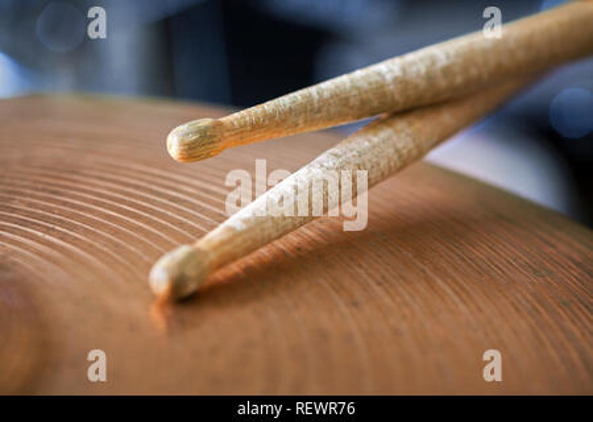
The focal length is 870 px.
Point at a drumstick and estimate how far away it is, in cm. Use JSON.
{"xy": [345, 156], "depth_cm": 22.1}
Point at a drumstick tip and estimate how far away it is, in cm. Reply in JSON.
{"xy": [178, 273], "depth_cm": 18.3}
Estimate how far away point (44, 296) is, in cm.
19.3
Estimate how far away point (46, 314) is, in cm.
18.7
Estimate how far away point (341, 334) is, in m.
0.185
